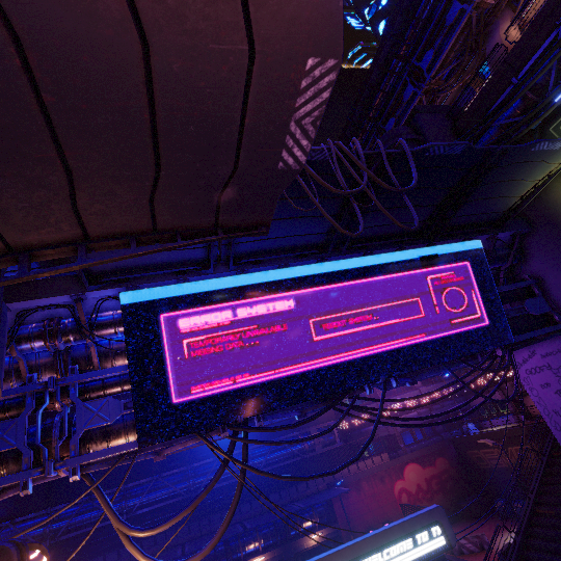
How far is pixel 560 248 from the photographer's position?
15.1 meters

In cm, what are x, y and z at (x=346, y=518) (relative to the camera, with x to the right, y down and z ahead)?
(547, 2004, 2868)

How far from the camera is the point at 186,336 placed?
9898mm

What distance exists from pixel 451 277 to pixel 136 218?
12.6m

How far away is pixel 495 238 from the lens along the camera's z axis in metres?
15.1

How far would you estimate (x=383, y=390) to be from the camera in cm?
1170

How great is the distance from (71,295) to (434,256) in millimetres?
12902

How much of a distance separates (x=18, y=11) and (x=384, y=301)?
466 inches

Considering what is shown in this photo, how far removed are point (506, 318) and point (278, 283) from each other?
9.62 m

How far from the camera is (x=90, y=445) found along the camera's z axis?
9206 mm

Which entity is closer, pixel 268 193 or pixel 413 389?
pixel 268 193

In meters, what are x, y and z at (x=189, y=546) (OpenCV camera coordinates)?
(-6.36, 18.47, 23.14)

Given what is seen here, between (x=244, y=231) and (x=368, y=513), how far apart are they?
3325 centimetres

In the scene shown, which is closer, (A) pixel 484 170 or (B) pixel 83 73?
(B) pixel 83 73

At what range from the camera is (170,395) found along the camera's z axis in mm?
9429

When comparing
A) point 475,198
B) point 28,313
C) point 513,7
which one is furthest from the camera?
point 513,7

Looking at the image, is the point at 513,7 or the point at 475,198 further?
the point at 513,7

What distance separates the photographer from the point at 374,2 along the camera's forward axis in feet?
252

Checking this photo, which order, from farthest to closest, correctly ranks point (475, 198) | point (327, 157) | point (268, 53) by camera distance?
point (475, 198), point (327, 157), point (268, 53)

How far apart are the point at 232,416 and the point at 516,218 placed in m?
15.4

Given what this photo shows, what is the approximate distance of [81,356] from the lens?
1056 cm

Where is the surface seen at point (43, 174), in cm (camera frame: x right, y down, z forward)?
(-240, -107, 322)

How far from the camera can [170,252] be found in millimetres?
9942
